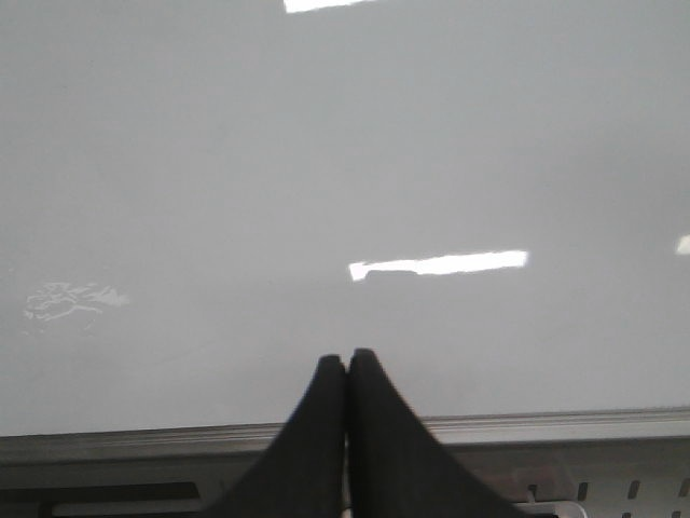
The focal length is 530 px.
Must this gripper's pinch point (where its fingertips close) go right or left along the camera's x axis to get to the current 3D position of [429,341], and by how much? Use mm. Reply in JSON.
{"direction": "right", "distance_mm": 52}

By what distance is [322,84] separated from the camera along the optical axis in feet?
1.173

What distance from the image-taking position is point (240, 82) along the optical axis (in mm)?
363

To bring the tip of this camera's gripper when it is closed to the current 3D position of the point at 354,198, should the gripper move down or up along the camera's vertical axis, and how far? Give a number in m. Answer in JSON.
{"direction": "up", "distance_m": 0.065}

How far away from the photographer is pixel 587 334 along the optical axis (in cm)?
33.7

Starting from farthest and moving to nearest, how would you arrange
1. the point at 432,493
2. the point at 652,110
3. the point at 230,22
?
the point at 230,22
the point at 652,110
the point at 432,493

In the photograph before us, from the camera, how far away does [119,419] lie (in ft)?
1.193

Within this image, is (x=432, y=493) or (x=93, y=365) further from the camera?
(x=93, y=365)

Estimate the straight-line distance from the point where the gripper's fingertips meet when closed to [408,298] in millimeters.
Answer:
234

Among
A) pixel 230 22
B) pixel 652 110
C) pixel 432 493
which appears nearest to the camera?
pixel 432 493

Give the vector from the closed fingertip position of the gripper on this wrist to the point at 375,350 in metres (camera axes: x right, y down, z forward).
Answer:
(0.017, 0.036, 0.232)

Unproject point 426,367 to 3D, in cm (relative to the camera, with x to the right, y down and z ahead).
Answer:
(5.0, 7.8, 34.6)

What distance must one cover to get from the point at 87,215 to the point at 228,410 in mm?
167

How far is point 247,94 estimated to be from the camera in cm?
36.2

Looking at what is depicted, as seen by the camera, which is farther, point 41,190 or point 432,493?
point 41,190

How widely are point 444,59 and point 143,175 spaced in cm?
21.9

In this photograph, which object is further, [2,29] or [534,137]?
[2,29]

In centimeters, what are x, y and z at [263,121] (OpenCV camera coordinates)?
(-5.9, -8.6, 36.1)

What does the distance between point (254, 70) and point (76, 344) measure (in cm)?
22.5

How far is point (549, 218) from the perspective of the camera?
13.43 inches

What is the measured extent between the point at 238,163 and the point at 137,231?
0.085 meters

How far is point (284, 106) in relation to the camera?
0.360 metres

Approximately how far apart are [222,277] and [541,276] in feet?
0.692

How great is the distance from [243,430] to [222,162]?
0.594ft

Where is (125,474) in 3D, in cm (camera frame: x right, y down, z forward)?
(-16.6, 16.8, 39.6)

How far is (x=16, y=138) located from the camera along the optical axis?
37.7 centimetres

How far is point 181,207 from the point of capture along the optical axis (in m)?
0.364
